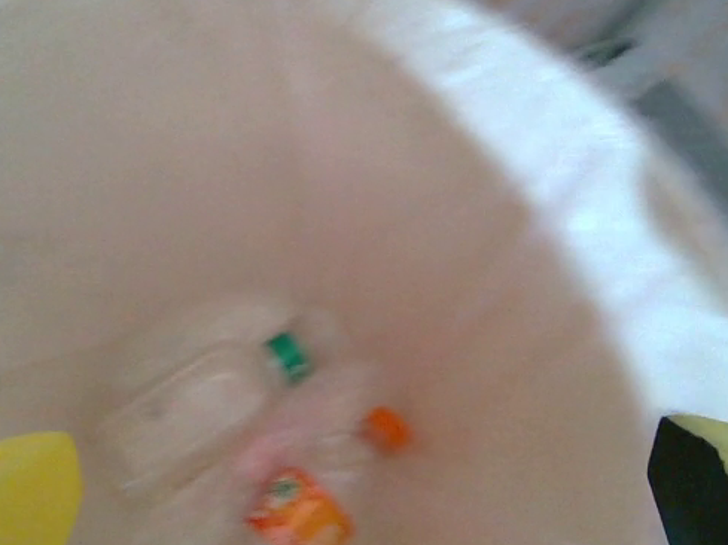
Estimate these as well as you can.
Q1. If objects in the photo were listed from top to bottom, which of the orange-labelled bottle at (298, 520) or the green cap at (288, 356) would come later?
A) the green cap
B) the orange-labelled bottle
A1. B) the orange-labelled bottle

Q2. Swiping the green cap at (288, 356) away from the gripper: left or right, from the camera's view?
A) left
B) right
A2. A) left

